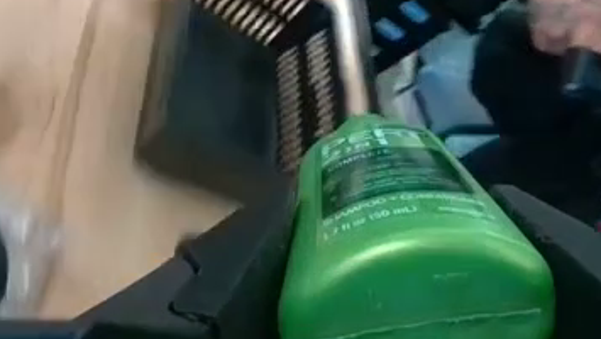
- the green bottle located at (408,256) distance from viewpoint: 0.07 meters
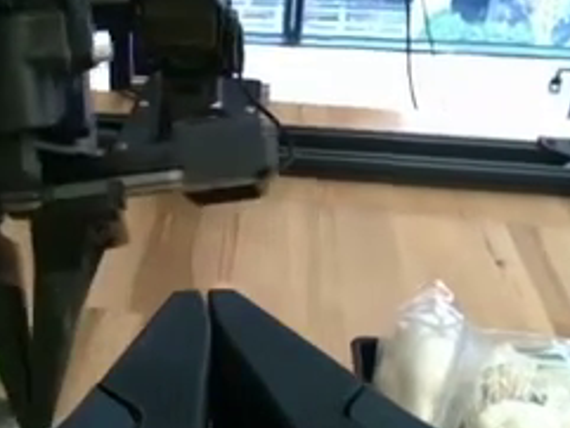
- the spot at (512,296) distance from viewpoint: 0.57 meters
